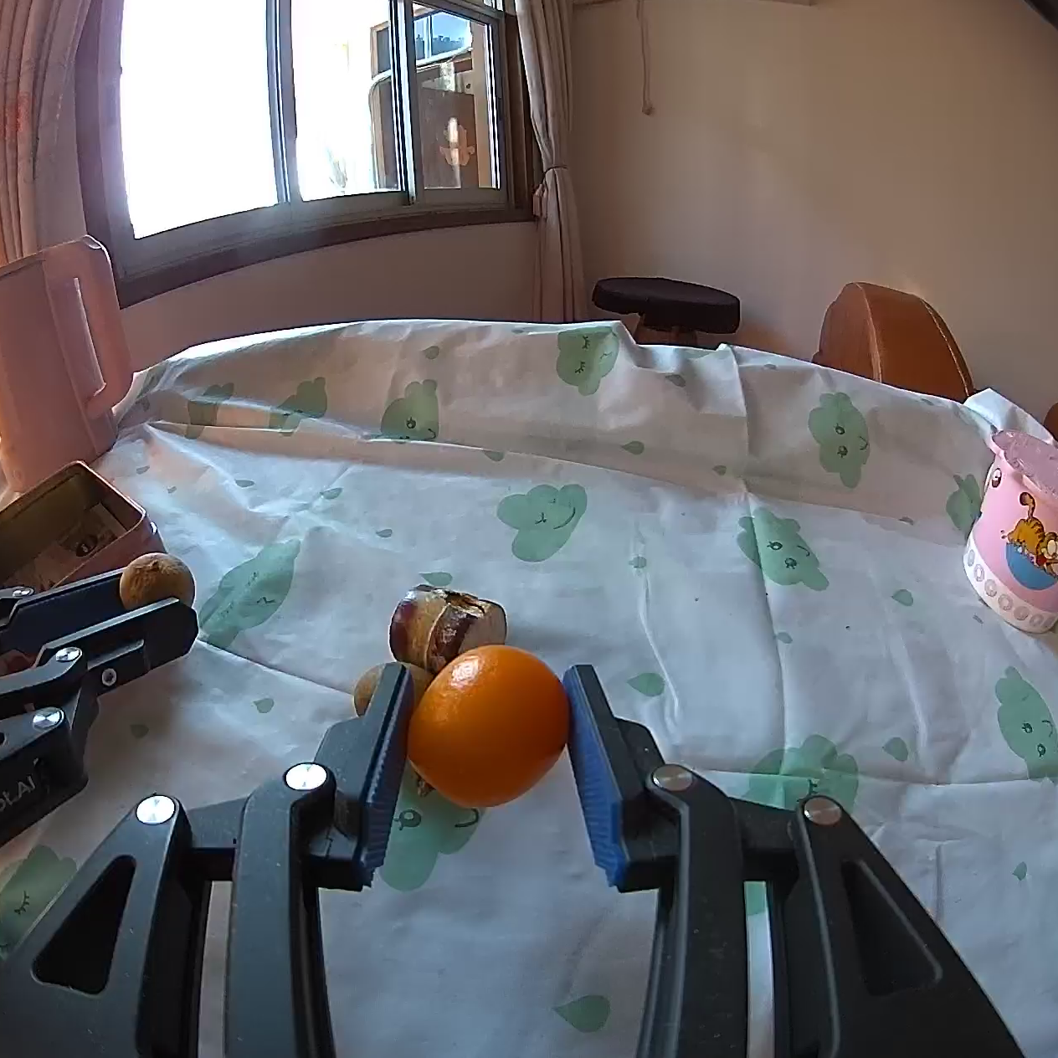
> The orange located at (x=489, y=727) — how wide is it in reality? Tell me briefly.
Maybe 0.032 metres.
> Estimate how far from the lens the orange located at (x=489, y=727) is. Tell me briefly.
Depth: 0.100 metres.
